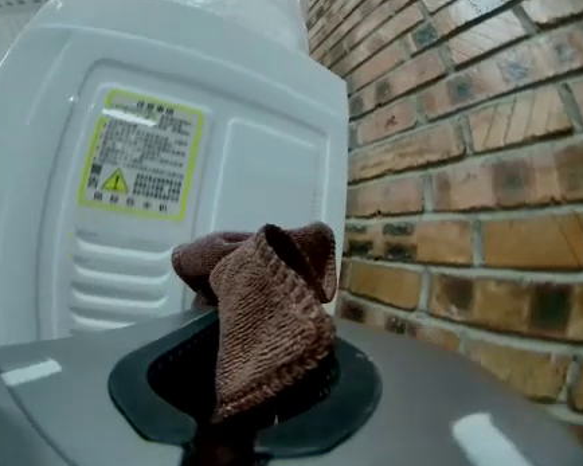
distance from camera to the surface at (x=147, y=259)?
8.9 cm
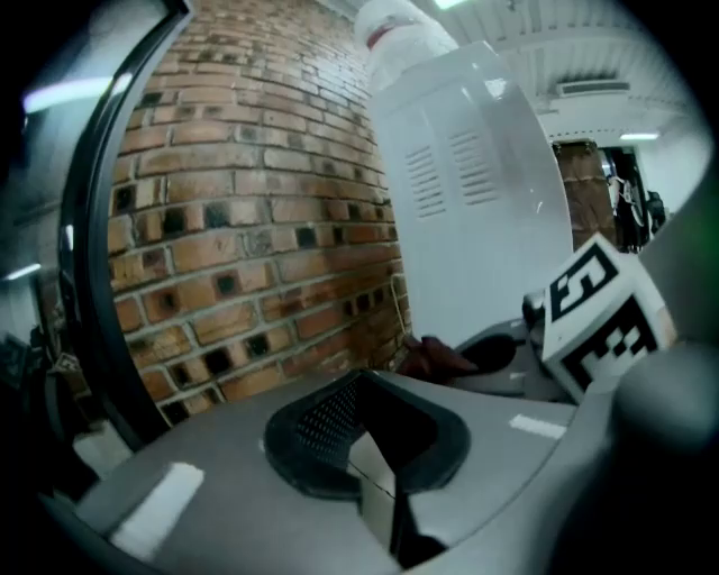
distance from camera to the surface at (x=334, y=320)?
39.1 cm
